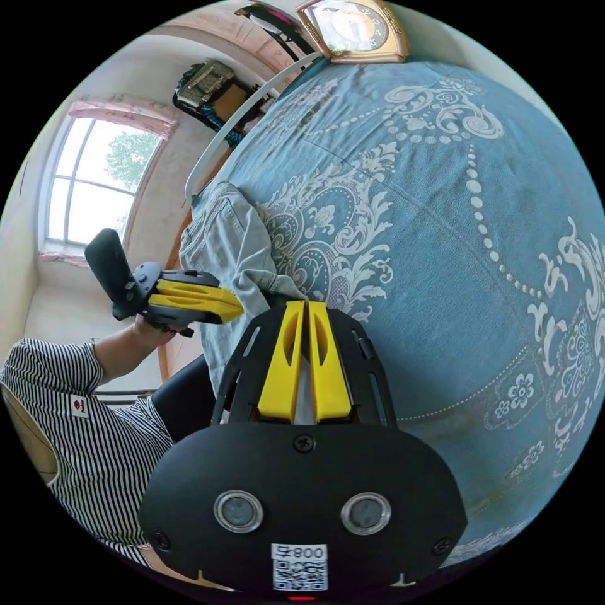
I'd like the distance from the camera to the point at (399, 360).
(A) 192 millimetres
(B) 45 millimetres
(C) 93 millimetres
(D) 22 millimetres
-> A
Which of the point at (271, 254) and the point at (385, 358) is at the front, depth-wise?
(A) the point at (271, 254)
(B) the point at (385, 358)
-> B
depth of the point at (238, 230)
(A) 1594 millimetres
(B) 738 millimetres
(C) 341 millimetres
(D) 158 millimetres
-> C
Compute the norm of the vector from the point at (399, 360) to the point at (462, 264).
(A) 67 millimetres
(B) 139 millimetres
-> B
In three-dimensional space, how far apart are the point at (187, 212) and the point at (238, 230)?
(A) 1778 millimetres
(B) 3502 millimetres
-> B
